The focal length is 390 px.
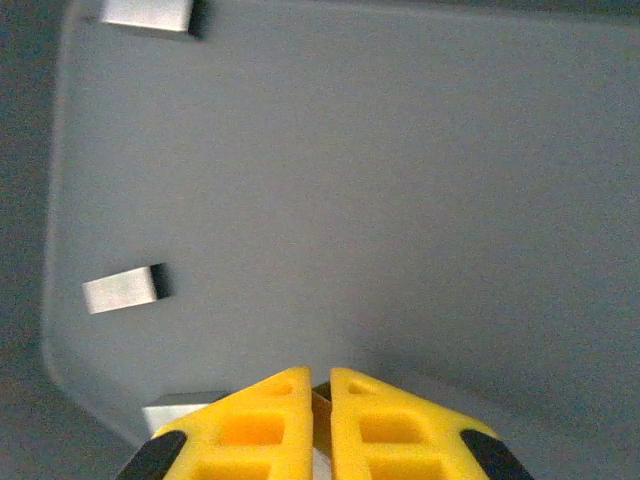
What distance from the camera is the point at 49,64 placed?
152 mm

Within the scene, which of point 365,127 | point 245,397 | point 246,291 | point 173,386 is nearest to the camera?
point 245,397

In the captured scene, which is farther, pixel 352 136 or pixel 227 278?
pixel 227 278

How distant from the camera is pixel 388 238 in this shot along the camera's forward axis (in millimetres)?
100

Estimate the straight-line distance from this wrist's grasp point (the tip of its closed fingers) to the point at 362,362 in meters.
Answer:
0.018

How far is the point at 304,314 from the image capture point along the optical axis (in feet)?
0.375

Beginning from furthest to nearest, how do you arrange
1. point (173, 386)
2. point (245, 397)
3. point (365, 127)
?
point (173, 386)
point (365, 127)
point (245, 397)

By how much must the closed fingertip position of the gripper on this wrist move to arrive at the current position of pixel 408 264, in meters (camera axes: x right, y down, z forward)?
(0.022, -0.029, 0.006)

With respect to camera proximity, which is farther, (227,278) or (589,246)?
(227,278)

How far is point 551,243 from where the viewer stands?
0.084 meters

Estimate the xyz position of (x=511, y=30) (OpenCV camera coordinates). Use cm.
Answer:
(4.2, -4.5, 8.3)

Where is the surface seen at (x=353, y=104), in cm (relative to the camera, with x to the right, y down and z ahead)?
(1.0, -3.5, 10.0)

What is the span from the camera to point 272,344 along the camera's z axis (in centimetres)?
12.1

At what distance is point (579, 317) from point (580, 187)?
2.8 cm

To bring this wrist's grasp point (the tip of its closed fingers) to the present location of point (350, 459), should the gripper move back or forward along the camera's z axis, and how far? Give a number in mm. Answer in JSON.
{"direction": "back", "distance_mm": 37}

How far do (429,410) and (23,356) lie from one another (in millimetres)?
198

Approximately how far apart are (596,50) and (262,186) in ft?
0.274

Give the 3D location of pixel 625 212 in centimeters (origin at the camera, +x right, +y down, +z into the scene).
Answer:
(6.2, -0.6, 7.7)

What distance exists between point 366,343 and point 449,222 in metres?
0.039

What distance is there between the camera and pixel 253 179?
0.382ft

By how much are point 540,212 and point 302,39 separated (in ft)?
0.242

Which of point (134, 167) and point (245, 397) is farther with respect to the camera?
point (134, 167)

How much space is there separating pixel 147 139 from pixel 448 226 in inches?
4.07

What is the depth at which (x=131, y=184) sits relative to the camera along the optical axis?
0.461 feet

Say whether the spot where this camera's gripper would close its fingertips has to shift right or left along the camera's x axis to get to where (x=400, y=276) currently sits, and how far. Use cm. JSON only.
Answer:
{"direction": "right", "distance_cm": 2.0}

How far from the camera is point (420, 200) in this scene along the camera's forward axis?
95 millimetres

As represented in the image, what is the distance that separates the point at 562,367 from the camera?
8.6 cm
